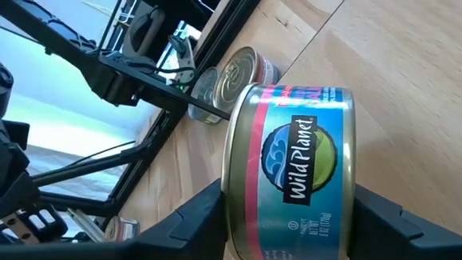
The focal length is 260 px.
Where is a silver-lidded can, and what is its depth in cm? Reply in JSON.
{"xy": [249, 69], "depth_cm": 29.2}
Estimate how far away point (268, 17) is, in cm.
37.6
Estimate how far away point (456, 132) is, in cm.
11.9
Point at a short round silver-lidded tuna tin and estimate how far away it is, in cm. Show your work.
Position in the image: (288, 167)
Edge pixels: (222, 171), (354, 178)
Apparent size = √((354 − 222)² + (178 − 171)²) = 132 px
Actual size ≈ 4.4 cm
Distance from the camera = focal length × actual size ÷ apparent size = 260 × 4.4 ÷ 132 = 8.7 cm
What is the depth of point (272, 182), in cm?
8.4
